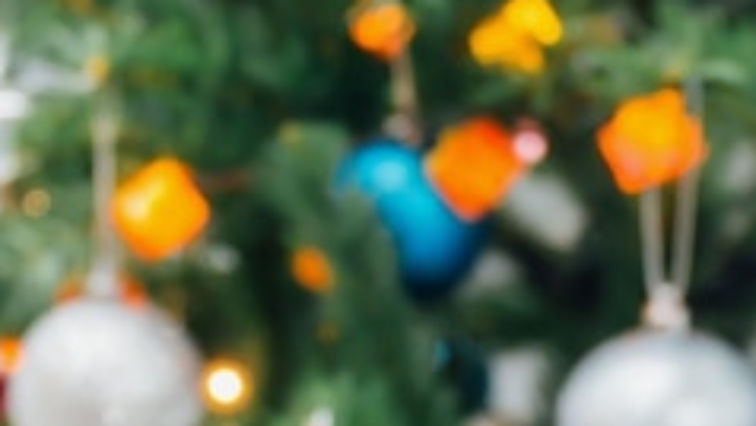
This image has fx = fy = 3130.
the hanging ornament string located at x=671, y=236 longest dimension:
3.2 inches.
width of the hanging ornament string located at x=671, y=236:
0.7 inches.
